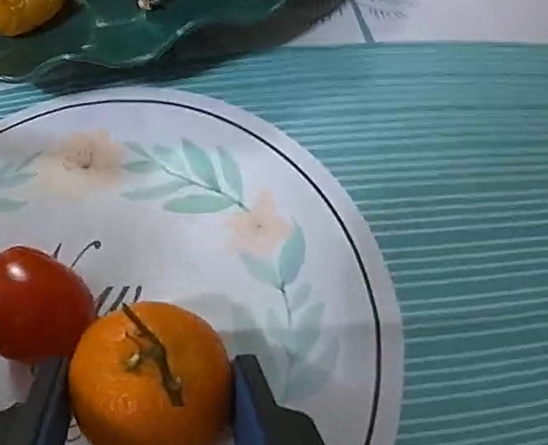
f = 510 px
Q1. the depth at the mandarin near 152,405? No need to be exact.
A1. approx. 10 cm

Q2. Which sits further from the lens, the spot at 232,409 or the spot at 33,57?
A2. the spot at 33,57

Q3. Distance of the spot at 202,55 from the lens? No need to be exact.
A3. approx. 19 cm

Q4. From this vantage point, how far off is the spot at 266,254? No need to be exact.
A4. approx. 15 cm

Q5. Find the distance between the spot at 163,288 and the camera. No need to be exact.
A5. approx. 15 cm

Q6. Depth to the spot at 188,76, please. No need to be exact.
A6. approx. 19 cm

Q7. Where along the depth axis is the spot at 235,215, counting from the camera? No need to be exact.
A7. approx. 16 cm

